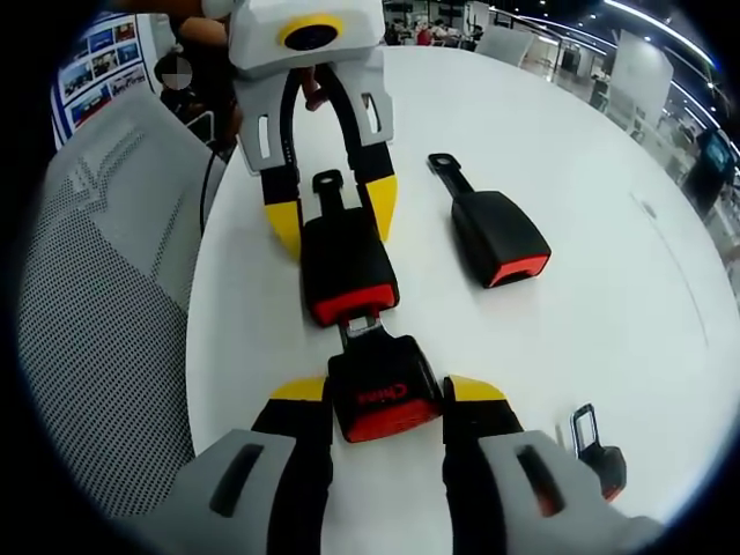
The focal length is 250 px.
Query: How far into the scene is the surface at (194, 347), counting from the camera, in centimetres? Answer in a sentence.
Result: Relative to the camera, the surface at (194, 347) sits at a depth of 14.0 cm.
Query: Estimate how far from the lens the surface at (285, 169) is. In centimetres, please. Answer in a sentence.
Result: Measured from the camera, the surface at (285, 169) is 13.2 cm away.
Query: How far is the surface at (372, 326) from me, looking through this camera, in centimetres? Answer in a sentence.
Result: From the viewpoint of this photo, the surface at (372, 326) is 13.4 cm away.
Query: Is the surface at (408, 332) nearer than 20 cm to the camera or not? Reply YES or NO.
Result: YES
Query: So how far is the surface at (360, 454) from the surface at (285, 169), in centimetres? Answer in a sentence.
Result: The distance of the surface at (360, 454) from the surface at (285, 169) is about 17.0 cm.
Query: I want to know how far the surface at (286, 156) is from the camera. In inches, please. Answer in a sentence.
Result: The distance between the lens and the surface at (286, 156) is 5.0 in.
